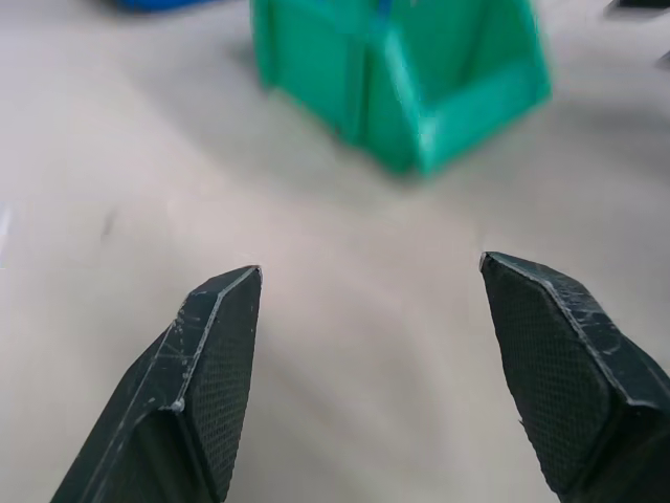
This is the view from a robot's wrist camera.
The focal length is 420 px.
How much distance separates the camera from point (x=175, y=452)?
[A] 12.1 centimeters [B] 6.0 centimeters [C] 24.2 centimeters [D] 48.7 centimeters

[B]

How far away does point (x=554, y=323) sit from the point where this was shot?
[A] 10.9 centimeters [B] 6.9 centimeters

[B]

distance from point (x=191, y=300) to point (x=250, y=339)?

2.0 centimeters.

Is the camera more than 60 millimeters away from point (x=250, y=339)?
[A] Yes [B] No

[A]

